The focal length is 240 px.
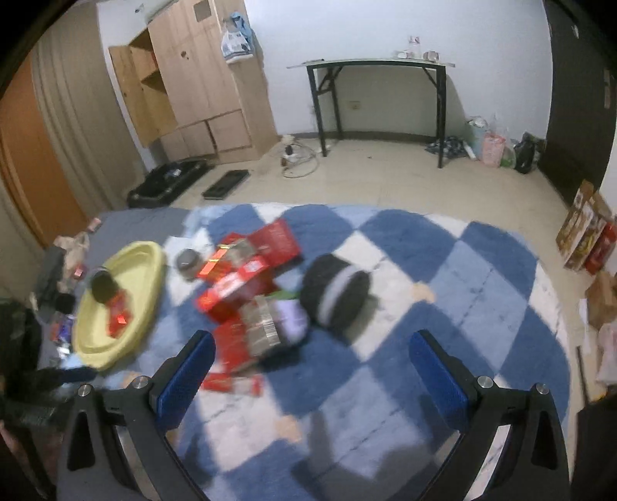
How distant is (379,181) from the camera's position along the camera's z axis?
1447 millimetres

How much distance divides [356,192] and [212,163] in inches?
57.83

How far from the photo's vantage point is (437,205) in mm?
1223

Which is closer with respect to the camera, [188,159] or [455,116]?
[455,116]

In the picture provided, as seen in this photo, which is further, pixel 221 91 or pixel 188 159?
pixel 188 159

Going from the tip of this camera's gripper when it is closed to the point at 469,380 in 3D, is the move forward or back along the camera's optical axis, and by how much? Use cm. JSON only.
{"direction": "back", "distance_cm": 6.0}

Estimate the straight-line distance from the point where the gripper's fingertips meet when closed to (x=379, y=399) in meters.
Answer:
0.187

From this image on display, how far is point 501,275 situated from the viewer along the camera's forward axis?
301 mm

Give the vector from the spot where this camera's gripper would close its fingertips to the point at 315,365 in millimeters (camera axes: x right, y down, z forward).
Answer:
(5, 91, 163)

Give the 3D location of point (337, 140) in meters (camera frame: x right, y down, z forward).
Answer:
(0.243, -1.108, 1.940)

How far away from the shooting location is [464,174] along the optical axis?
1.395 m

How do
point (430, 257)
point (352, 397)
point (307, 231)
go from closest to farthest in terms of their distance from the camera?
point (352, 397), point (430, 257), point (307, 231)

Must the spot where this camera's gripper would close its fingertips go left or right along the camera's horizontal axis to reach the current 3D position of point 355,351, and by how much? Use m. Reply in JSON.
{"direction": "right", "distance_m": 0.057}

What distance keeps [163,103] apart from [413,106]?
7.858ft

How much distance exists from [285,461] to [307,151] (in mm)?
2019

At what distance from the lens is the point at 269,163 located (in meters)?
1.836

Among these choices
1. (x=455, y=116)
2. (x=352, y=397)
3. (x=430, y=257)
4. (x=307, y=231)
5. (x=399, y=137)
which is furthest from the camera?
(x=399, y=137)

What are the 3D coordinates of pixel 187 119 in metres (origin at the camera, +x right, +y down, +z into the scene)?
(-1.124, -1.337, 1.711)

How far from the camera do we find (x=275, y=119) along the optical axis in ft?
6.598

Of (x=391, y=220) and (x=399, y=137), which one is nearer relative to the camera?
(x=391, y=220)

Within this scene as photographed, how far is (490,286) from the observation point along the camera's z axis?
29.9cm

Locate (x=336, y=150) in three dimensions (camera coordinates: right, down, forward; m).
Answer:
(0.211, -0.946, 1.818)

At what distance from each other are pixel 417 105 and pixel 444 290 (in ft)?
6.372

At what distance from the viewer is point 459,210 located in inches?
45.90

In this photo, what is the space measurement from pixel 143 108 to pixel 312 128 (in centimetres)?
172.0

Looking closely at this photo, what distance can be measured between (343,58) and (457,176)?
49.11 inches

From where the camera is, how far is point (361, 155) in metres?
1.703
